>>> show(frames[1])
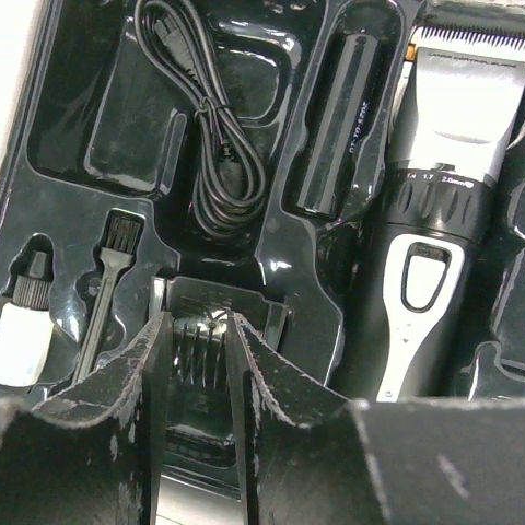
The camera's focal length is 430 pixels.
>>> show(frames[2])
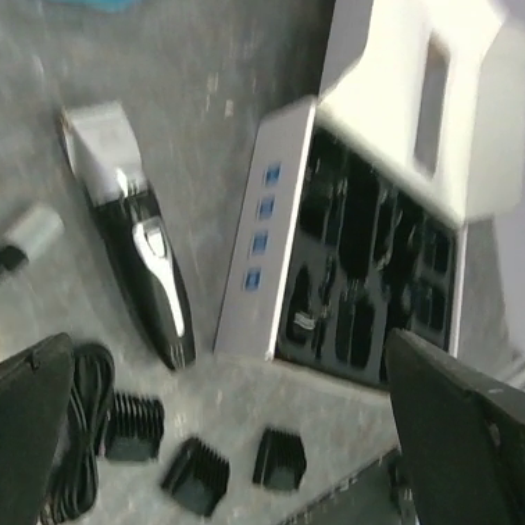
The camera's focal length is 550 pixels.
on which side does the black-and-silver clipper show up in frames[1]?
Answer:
Right.
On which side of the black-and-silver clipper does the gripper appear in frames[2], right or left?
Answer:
Right.
